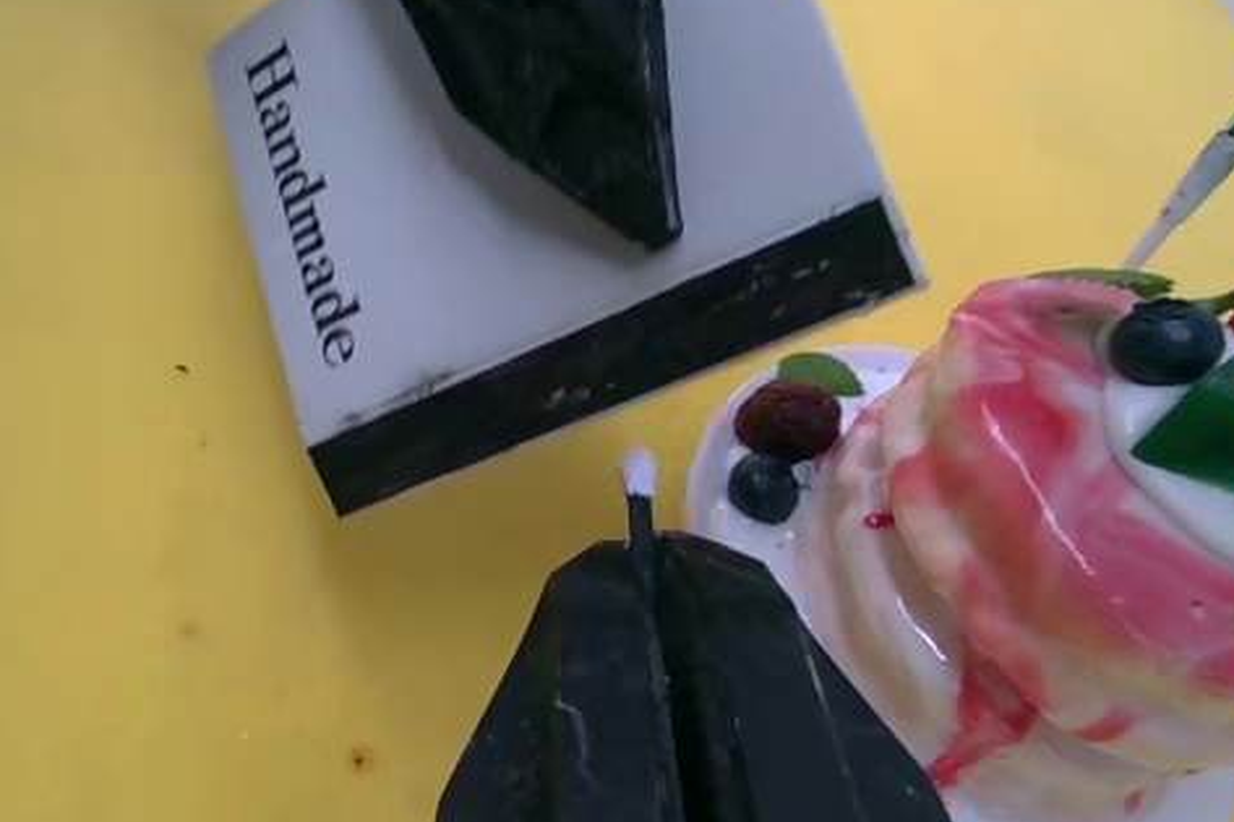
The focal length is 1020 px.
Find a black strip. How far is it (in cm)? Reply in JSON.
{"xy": [841, 264], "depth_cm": 11.9}
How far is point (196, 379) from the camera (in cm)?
18.7
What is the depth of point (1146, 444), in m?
0.14
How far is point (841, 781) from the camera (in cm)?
6.4
